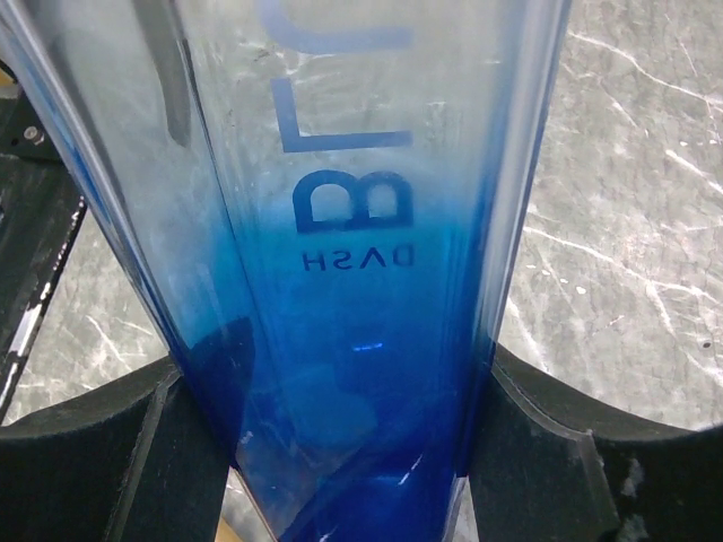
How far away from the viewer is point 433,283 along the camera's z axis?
7.6cm

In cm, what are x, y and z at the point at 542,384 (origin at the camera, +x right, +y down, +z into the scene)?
(3.4, 2.1, 9.1)

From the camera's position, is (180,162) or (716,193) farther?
(716,193)

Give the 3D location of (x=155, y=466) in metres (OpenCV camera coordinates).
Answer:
(-0.035, 0.033, 0.084)

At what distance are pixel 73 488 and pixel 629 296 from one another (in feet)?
0.883

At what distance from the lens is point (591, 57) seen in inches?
12.29

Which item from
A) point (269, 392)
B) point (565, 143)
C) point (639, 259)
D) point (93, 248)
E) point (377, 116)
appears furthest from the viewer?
point (93, 248)

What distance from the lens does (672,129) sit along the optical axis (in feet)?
0.942

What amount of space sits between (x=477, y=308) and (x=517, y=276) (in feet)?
0.671

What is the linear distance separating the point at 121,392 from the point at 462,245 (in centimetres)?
6.6

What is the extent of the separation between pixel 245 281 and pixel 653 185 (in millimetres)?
280

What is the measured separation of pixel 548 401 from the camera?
82 mm

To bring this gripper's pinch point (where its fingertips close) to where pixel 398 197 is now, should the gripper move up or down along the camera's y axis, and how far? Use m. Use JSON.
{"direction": "up", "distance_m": 0.028}

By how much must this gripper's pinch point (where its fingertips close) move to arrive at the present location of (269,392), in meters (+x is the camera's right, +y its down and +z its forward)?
(-0.014, 0.005, -0.056)

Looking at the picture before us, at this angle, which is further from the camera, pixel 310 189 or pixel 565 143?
pixel 565 143

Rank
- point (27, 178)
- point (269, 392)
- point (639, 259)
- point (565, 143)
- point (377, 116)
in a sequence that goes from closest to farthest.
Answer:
point (377, 116), point (269, 392), point (639, 259), point (565, 143), point (27, 178)

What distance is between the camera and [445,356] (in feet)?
0.287

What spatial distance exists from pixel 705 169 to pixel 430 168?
287 millimetres

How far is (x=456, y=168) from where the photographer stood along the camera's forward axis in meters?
0.065

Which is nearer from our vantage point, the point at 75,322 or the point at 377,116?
the point at 377,116

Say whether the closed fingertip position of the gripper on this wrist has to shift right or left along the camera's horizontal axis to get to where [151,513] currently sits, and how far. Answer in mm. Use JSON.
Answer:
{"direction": "left", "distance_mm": 32}

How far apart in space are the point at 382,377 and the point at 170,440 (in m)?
0.041

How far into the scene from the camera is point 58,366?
30.3 centimetres

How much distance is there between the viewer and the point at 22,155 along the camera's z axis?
352mm

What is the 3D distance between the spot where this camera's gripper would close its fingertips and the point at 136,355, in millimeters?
201

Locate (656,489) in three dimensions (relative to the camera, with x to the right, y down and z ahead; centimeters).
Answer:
(2.7, 2.0, 4.5)

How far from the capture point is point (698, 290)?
0.256 metres
